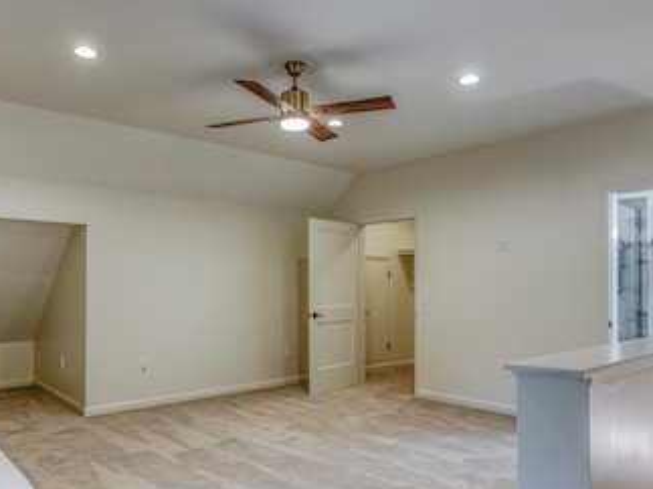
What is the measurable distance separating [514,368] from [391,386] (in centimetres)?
548

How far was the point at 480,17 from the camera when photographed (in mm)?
2784

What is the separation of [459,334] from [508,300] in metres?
0.62

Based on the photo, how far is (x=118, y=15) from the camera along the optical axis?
8.73ft

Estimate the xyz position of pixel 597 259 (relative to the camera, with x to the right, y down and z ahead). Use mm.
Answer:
(2250, 155, 4451)

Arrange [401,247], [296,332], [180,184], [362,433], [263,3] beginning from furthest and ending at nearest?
[401,247] → [296,332] → [180,184] → [362,433] → [263,3]

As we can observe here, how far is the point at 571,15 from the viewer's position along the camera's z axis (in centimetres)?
279

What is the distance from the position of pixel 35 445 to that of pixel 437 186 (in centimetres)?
447

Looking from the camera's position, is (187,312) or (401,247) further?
(401,247)

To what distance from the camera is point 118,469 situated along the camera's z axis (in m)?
3.36

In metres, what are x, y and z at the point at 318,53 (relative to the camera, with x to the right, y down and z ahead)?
(-0.06, -1.09, 3.15)

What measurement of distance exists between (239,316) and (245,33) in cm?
373

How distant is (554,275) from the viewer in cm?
468

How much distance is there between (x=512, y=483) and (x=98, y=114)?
4.04 metres

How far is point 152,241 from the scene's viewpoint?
5.32m

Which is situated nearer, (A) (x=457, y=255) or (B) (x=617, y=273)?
(B) (x=617, y=273)

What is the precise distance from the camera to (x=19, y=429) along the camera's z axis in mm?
4255

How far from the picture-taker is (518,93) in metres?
3.87

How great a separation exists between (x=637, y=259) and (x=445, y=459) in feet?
8.99

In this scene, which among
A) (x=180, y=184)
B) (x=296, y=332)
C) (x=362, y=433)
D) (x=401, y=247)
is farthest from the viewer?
(x=401, y=247)

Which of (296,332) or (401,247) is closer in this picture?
(296,332)

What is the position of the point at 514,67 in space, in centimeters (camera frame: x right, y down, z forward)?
(116, -107, 341)

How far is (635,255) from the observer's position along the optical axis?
4.89m
